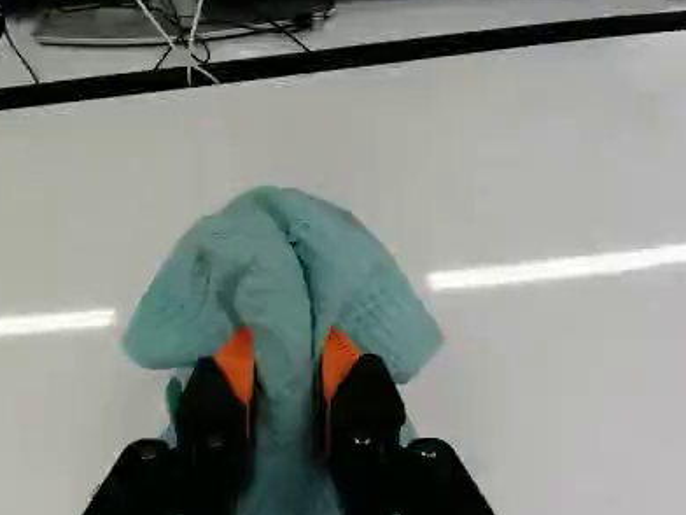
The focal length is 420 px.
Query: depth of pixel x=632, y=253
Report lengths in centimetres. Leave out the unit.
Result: 37.8
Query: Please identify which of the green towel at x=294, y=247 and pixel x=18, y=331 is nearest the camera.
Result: green towel at x=294, y=247
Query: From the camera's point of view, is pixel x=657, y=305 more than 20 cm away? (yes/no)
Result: yes
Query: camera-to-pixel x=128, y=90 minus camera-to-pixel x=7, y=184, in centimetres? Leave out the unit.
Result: 6.9
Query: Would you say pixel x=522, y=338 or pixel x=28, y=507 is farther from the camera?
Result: pixel x=522, y=338
